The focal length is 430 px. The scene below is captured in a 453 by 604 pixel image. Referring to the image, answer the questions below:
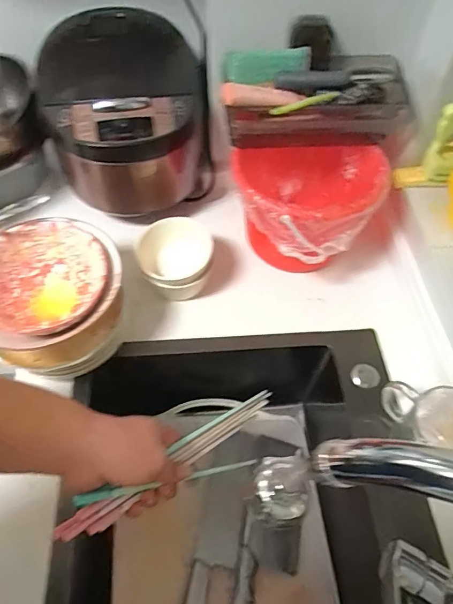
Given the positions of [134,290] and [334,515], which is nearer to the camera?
[334,515]

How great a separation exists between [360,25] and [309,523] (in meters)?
0.747

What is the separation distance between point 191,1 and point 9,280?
0.548m

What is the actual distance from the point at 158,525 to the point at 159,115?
59.6cm

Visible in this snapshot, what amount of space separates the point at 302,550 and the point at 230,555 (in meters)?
0.114

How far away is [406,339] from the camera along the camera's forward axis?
654 mm

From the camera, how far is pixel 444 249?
63.2 cm

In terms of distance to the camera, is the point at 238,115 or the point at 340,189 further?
the point at 340,189

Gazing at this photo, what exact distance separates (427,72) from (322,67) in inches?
6.54

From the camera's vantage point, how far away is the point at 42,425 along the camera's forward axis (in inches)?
14.10

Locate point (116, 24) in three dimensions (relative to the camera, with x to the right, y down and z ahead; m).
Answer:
(-0.176, -0.447, 0.687)

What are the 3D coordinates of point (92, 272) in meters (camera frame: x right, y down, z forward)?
(-0.186, -0.040, 0.592)

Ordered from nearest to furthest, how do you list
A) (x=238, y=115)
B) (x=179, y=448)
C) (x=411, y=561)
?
(x=411, y=561)
(x=179, y=448)
(x=238, y=115)

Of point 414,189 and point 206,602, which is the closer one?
point 206,602

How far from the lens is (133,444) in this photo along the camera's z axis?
1.304 ft

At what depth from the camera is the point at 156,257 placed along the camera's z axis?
67.6 centimetres

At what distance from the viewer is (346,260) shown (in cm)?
71.4

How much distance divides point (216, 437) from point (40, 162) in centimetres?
58.3

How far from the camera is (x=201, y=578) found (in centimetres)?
58.0

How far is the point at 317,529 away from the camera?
656 mm

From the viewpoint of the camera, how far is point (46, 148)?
0.741 meters

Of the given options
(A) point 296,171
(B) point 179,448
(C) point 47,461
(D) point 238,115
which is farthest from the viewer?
(A) point 296,171

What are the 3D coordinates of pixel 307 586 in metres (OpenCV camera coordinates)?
(0.116, 0.410, 0.615)
